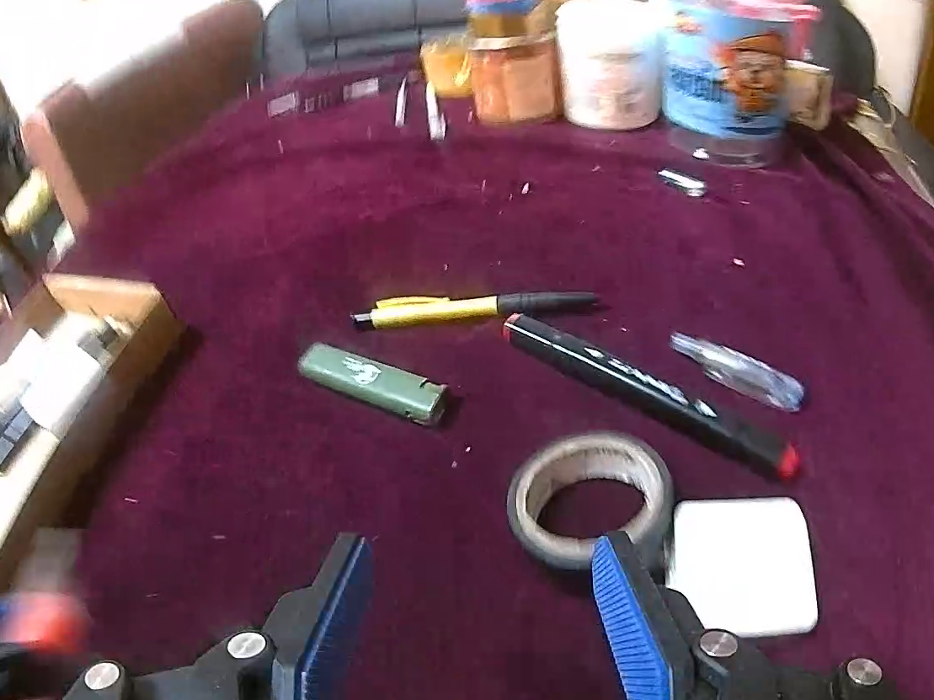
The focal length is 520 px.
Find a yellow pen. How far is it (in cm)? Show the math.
Location: (466, 310)
Edge pixels: (350, 317), (593, 294)
Apparent size = sqrt((593 - 350)**2 + (317 - 294)**2) = 244 px
Physical size ~ 12.6 cm
Depth = focal length * physical size / apparent size = 520 * 12.6 / 244 = 26.9 cm
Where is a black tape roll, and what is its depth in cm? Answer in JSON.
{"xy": [589, 498], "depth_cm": 19.5}
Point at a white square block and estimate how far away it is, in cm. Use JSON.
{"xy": [748, 565], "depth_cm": 14.7}
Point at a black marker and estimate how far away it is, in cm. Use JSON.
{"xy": [651, 397], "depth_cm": 20.5}
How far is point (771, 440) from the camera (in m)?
0.183
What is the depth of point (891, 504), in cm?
16.7
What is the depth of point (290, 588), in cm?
18.7
